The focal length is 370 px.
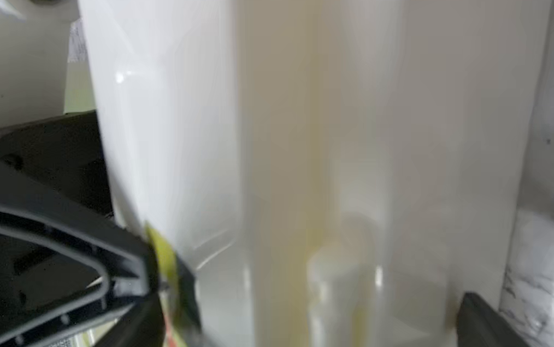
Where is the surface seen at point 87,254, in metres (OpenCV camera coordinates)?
(-0.051, 0.019, 0.111)

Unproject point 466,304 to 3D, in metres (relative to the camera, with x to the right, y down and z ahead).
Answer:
(0.048, 0.030, 0.093)

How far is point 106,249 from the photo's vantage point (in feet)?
0.353

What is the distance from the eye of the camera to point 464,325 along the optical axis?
0.095 metres

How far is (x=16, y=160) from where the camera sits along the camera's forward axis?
138mm

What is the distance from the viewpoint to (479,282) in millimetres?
104

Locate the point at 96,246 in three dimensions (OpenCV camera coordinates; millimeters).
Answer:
(-49, 18, 111)

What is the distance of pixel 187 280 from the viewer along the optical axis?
0.325 ft

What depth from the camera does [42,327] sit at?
0.124 m

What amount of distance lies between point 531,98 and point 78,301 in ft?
0.446

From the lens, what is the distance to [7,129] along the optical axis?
0.451 ft

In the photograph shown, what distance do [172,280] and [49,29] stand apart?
96 millimetres

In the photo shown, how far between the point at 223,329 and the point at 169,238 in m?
0.024

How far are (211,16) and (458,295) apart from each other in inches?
3.37

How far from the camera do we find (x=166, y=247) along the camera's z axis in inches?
3.97

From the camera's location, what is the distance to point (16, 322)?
12.0 centimetres
